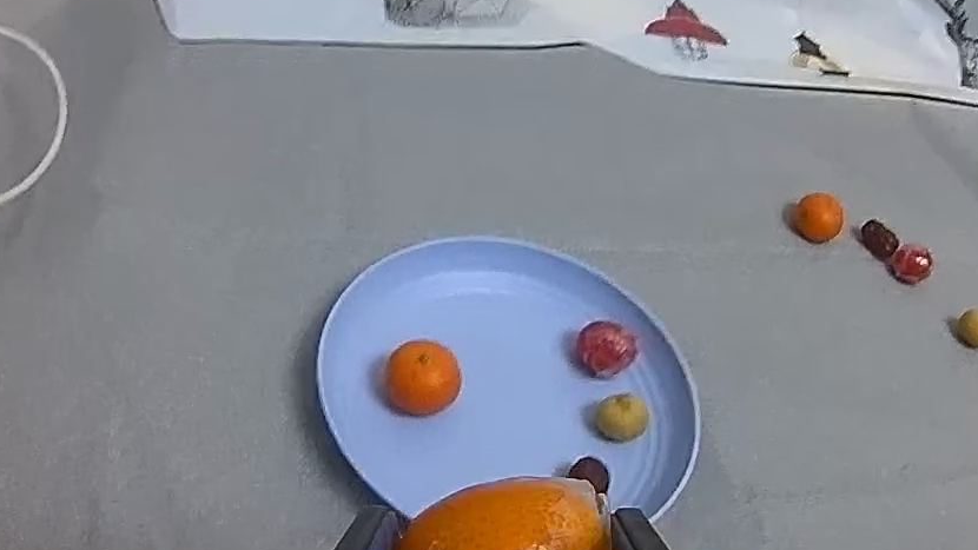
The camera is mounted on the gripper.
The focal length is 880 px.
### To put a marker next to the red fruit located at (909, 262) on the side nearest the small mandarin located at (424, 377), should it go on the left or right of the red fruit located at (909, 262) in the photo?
left

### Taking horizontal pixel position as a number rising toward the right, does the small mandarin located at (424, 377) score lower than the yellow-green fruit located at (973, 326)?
yes

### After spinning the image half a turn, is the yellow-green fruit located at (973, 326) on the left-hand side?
yes

